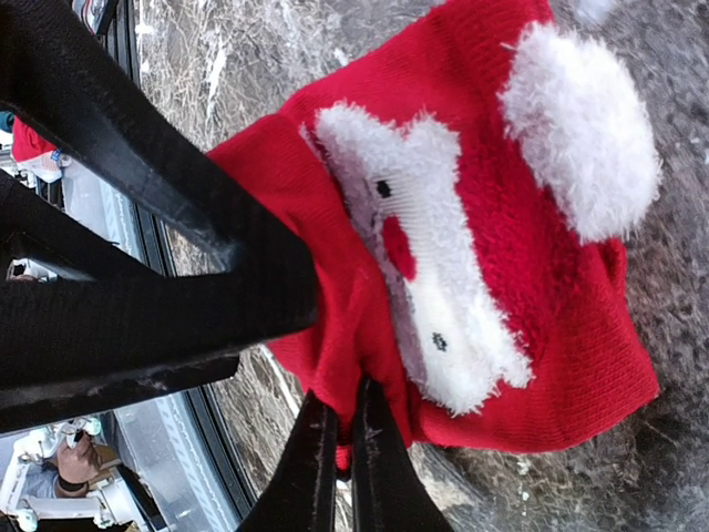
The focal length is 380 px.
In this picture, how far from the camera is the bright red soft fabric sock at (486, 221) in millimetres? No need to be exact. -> 59 millimeters.
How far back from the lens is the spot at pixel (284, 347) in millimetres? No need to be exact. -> 75 millimeters.
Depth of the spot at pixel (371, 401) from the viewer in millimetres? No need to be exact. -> 68 millimeters.
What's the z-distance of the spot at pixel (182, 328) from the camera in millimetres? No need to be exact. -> 42 millimeters.
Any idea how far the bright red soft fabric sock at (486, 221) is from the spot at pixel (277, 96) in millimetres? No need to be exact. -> 73 millimeters.
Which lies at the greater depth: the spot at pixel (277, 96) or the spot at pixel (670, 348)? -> The spot at pixel (277, 96).
